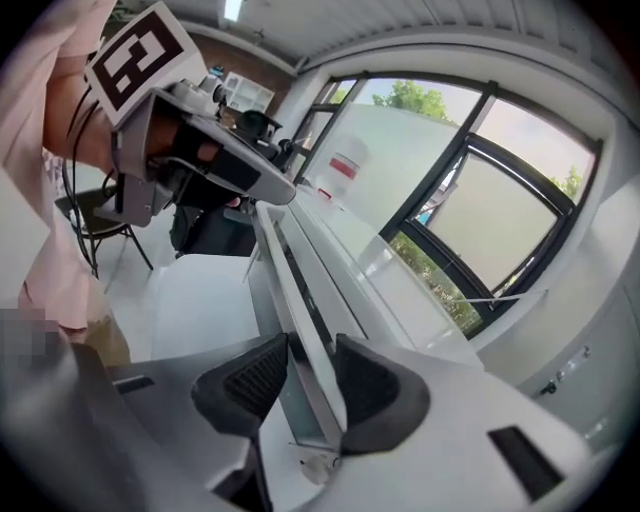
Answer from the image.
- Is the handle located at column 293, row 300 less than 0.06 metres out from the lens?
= no
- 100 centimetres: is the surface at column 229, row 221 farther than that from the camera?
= no
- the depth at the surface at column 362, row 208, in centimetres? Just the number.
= 144.8
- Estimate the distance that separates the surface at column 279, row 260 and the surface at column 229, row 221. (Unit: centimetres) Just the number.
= 53.2
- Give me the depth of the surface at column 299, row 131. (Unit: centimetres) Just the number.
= 242.5
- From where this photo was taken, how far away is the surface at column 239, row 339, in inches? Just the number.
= 11.1
